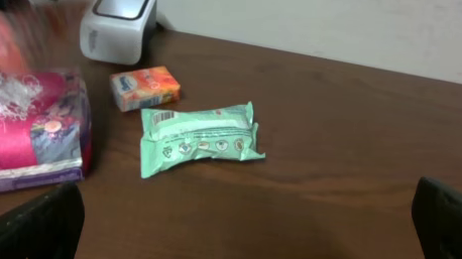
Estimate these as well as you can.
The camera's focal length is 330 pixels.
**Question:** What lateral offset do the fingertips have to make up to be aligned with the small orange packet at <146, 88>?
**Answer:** 11.7cm left.

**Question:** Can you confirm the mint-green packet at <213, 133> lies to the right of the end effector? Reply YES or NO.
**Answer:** NO.

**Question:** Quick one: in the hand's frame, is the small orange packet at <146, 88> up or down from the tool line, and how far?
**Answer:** 8.8cm down.

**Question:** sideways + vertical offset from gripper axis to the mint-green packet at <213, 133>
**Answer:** 3.1cm left / 10.3cm down.

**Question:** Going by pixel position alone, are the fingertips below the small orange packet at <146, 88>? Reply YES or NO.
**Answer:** YES.

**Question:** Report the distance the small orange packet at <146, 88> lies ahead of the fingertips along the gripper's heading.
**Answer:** 28.4cm.

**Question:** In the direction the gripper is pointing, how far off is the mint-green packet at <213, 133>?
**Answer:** 20.9cm.

